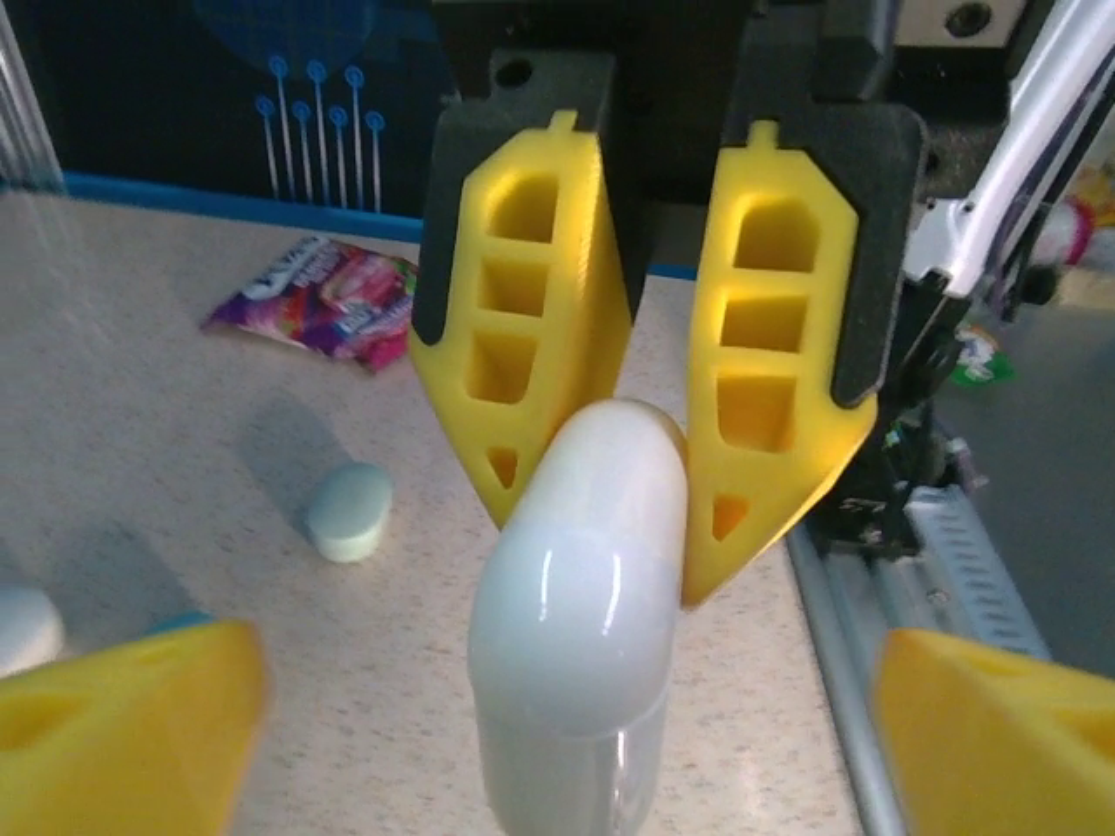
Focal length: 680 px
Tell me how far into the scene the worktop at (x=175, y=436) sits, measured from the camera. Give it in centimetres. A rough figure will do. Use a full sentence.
Relative to the camera, the worktop at (x=175, y=436) sits at a depth of 43 cm.
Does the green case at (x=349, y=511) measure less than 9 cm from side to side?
yes
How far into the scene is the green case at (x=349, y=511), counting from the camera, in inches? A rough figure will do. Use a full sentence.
The green case at (x=349, y=511) appears at a camera distance of 14 in.
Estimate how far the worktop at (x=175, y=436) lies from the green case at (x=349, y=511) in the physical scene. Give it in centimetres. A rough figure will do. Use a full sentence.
distance from the green case at (x=349, y=511) to the worktop at (x=175, y=436) is roughly 15 cm
